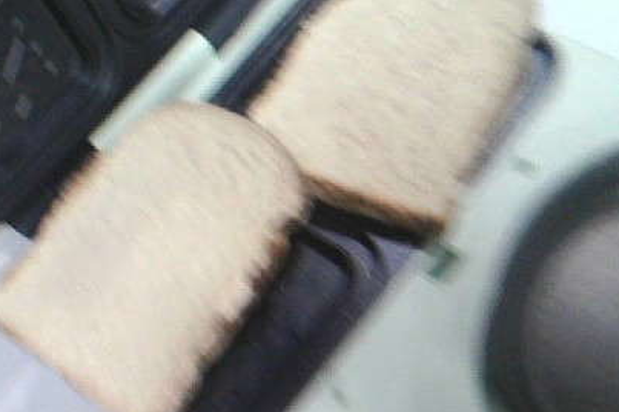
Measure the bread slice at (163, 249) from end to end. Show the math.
Real span ≈ 13.4 cm
Opposite edges: (66, 377), (257, 126)
Apparent span = √((257 − 66)² + (377 − 126)²) = 315 px
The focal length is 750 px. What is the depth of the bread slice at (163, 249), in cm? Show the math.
Distance from the camera = focal length × real span / apparent span = 750 × 13.4 / 315 = 31.9 cm
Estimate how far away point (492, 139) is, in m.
0.330
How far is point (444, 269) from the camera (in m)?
0.311
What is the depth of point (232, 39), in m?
0.387
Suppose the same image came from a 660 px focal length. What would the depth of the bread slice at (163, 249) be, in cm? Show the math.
Distance from the camera = focal length × real span / apparent span = 660 × 13.4 / 315 = 28.1 cm
